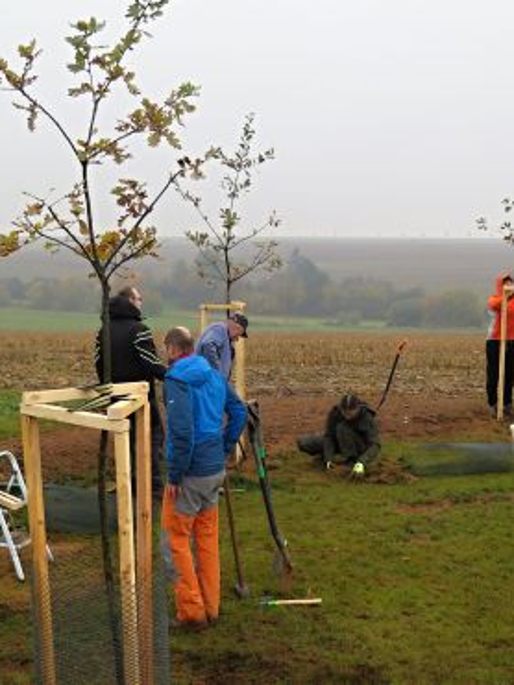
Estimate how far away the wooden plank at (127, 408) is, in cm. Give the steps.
Opposite edges: (105, 411), (148, 402)
True size ~ 20.8 cm
Size in pixels = sqrt((148 - 105)**2 + (411 - 402)**2) = 44 px
Focal length ~ 1030 px
Distance = focal length * true size / size in pixels = 1030 * 20.8 / 44 = 486.9 cm
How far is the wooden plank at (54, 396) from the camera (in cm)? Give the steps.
Opposite edges: (20, 400), (96, 394)
True size ~ 39.0 cm
Size in pixels = sqrt((96 - 20)**2 + (400 - 394)**2) = 76 px
Distance = focal length * true size / size in pixels = 1030 * 39.0 / 76 = 528.6 cm
